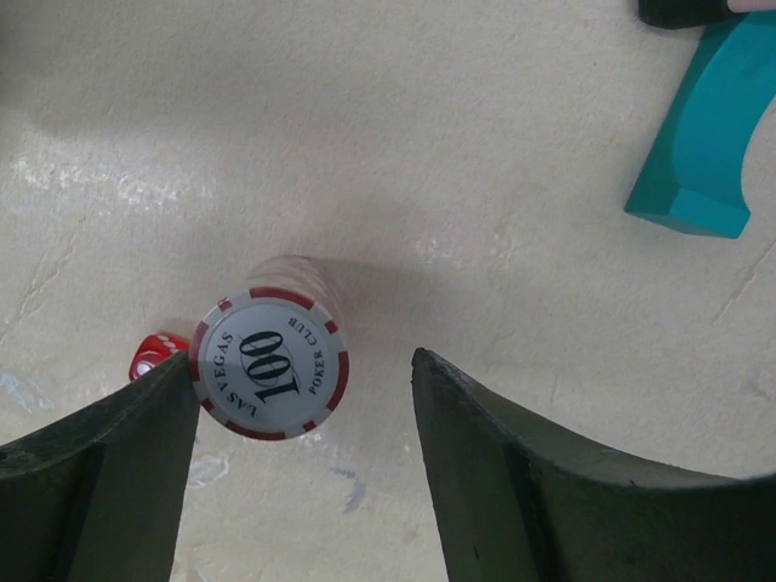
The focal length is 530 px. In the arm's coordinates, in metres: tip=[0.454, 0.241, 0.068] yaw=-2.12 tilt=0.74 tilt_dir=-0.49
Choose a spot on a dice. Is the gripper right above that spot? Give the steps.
Dice: pixel (148, 351)
Spot straight below the gripper: (303, 391)
Error right in the picture ~ -0.057 m
Error up in the picture ~ 0.005 m
Picture right, in the arm's axes = (cos(yaw), sin(yaw)) = (cos(-2.12), sin(-2.12)) = (-0.522, -0.853)
Picture up, in the arm's axes = (-sin(yaw), cos(yaw)) = (0.853, -0.522)
Move = error right * picture right + error up * picture up = -0.057 * (-0.522, -0.853) + 0.005 * (0.853, -0.522) = (0.034, 0.046) m
New position = tip + move = (0.454, 0.241) + (0.034, 0.046) = (0.488, 0.287) m
Distance to move = sqrt(0.034**2 + 0.046**2) = 0.057 m
Lined up (within 0.02 m)? 0.057 >= 0.02, so no
